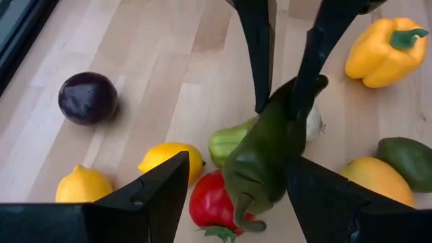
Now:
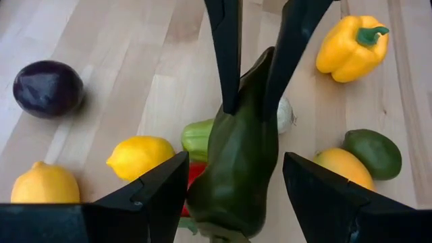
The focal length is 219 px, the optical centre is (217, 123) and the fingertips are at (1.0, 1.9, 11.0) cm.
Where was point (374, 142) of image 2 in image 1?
[412, 151]
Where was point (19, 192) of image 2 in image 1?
[62, 193]
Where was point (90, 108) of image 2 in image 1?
[123, 115]
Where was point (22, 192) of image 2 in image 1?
[65, 193]
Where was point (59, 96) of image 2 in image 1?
[97, 104]
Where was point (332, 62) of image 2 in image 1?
[363, 67]
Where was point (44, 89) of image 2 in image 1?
[84, 98]
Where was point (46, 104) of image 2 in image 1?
[86, 113]
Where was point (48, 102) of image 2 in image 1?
[87, 111]
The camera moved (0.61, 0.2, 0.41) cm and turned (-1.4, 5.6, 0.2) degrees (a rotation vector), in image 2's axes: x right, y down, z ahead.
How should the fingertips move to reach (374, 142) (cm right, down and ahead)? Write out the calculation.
Match in image 1: (412, 151)
Lens distortion: small
Without the rotation = (412, 151) rotated by (1.4, -5.6, -0.2) degrees = (376, 143)
Disparity in x = 376 - 374 = 2 px, too small to triangulate
Estimated depth ≈ 25.9 cm
Right of the camera = (x - centre x) × depth / focal length = (374 - 217) × 25.9 / 219 = 18.6 cm
Down from the camera = (y - centre y) × depth / focal length = (142 - 123) × 25.9 / 219 = 2.2 cm
From the fingertips = (right, down, depth) - fingertips = (18.6, 2.2, 25.9) - (1.0, 1.9, 11.0) = (17.6, 0.3, 14.9) cm
Between the fingers? no
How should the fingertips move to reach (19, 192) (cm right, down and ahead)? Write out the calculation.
Match in image 1: (62, 193)
Lens distortion: small
Without the rotation = (62, 193) rotated by (1.4, -5.6, -0.2) degrees = (29, 193)
Disparity in x = 29 - 19 = 10 px
Pixels from centre = 29 - 217 = -188 px
Depth = (focal length × move right - pixels from centre × move ahead) / disparity = (219 × 0.61 - (-188) × 0.41) / 10 = (133.59 - (-77.08)) / 10 = 210.67 / 10 = 21.1 cm
Right of the camera ≈ -19.3 cm
Down from the camera ≈ 6.7 cm
From the fingertips = (right, down, depth) - fingertips = (-19.3, 6.7, 21.1) - (1.0, 1.9, 11.0) = (-20.3, 4.8, 10.1) cm
Between the fingers? no
